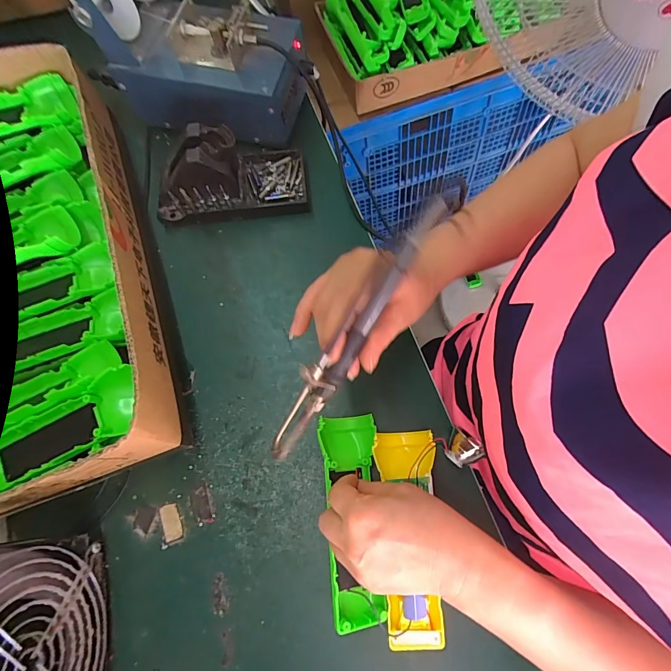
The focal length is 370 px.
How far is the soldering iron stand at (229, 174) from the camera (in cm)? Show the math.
Edge pixels: (160, 180), (305, 166)
Real span ≈ 15.1 cm
Span in pixels = √((305 − 160)² + (180 − 166)²) = 146 px
Depth = focal length × real span ÷ span in pixels = 370 × 15.1 ÷ 146 = 38.3 cm
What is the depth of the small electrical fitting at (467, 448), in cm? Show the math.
Edge pixels: (452, 433), (484, 456)
Real span ≈ 3.4 cm
Span in pixels = √((484 − 452)² + (456 − 433)²) = 39 px
Depth = focal length × real span ÷ span in pixels = 370 × 3.4 ÷ 39 = 32.3 cm
